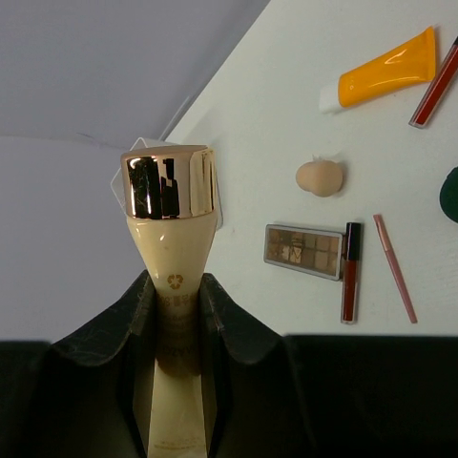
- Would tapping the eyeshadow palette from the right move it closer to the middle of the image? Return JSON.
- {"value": "yes"}
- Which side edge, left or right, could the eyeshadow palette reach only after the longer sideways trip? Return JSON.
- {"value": "left"}
